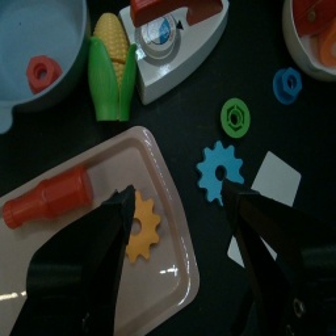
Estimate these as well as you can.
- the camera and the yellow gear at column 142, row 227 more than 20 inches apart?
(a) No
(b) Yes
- a
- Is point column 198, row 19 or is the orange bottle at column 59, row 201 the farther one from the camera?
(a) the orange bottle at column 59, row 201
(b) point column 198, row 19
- b
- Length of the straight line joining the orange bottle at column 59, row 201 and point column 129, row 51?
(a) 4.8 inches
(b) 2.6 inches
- a
